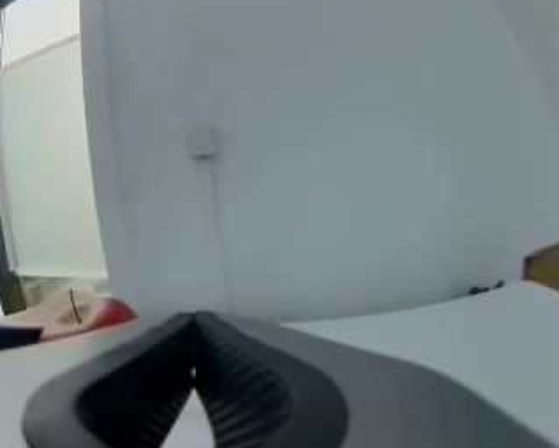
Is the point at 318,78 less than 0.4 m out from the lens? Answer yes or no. No.
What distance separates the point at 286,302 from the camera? It's roughly 0.804 m from the lens.
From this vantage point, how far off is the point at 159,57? I'd estimate 0.627 m.
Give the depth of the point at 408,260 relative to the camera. Close to 0.812 m.
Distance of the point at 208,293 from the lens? About 0.783 m from the camera.
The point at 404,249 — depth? The camera is 0.805 m from the point at 404,249.
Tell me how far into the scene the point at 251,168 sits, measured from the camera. Depth: 0.724 m.
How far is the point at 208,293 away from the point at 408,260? Around 0.594 m, point to point.
